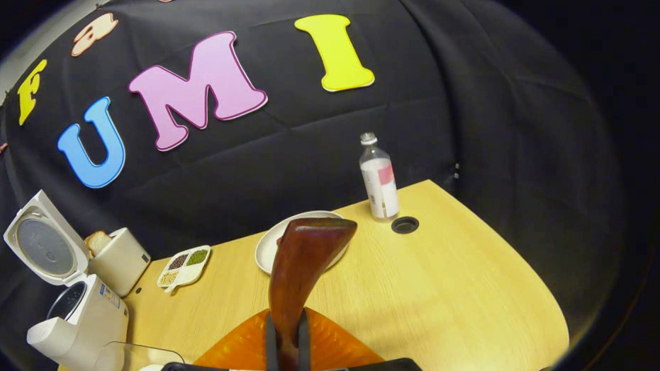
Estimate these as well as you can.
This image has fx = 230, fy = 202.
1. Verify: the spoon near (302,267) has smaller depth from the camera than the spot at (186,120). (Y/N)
Y
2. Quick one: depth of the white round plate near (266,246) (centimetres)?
46 cm
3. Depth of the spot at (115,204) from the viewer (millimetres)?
518 mm
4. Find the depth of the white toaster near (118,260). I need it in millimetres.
399 mm
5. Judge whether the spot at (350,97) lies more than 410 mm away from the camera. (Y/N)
Y
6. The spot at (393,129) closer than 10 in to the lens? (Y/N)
N
